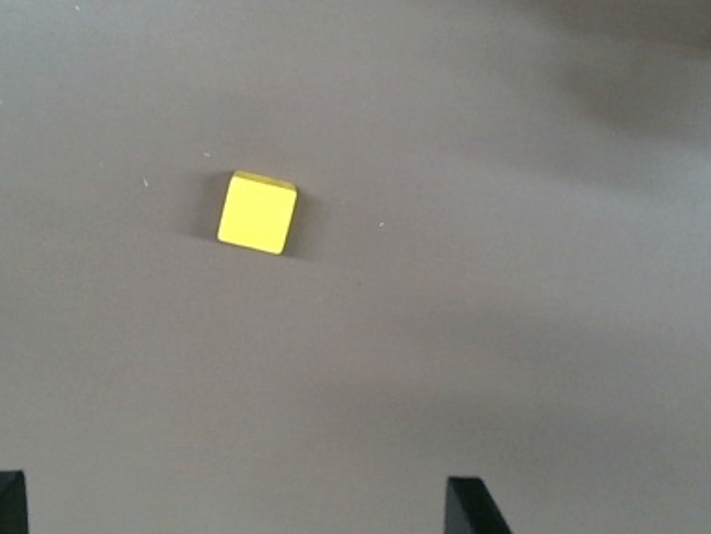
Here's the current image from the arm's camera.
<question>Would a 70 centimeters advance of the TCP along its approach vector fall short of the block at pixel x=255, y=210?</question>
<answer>No.</answer>
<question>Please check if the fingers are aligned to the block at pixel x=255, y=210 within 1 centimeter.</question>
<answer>No.</answer>
